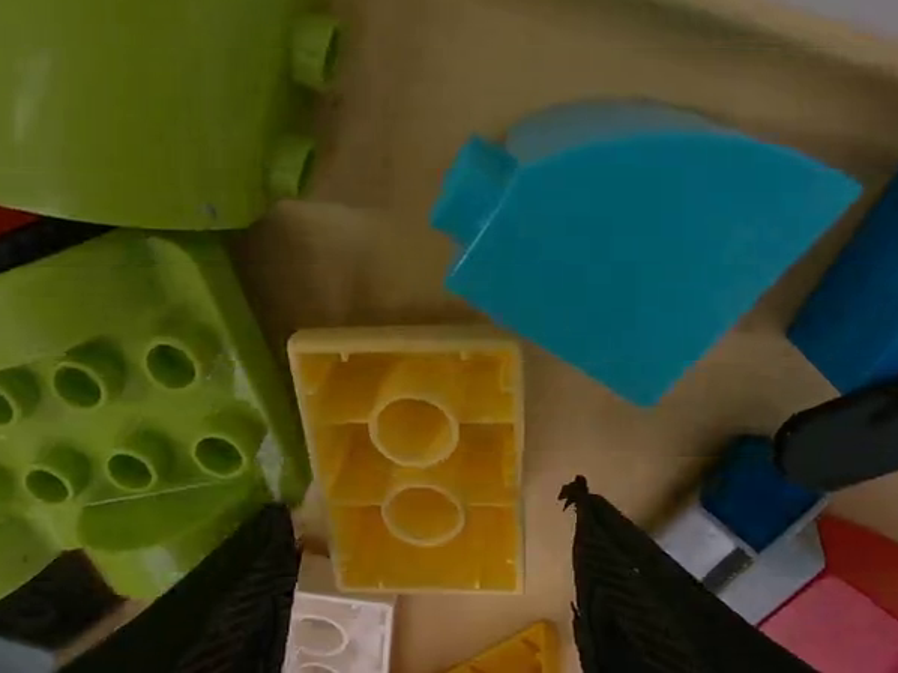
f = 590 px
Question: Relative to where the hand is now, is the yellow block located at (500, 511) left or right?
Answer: right

